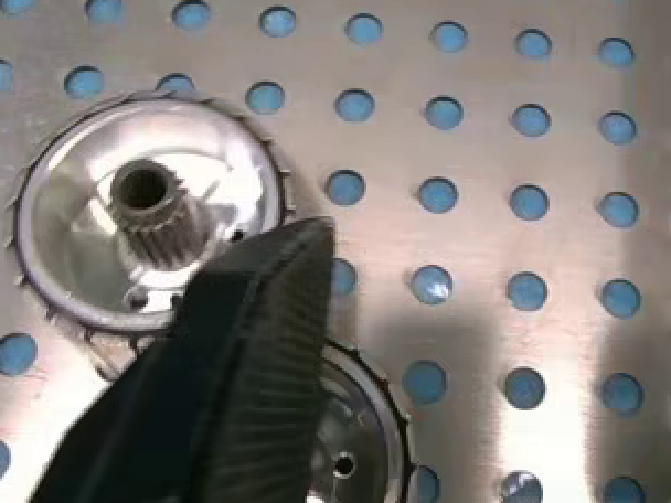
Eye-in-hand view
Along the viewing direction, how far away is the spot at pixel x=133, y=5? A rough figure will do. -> 0.16m
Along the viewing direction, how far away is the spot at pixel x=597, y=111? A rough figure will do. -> 0.15m
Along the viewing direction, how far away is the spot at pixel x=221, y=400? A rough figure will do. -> 0.07m
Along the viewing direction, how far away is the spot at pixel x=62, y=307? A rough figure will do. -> 0.14m
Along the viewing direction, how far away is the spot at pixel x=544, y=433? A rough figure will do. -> 0.13m
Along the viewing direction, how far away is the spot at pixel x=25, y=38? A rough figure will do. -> 0.16m
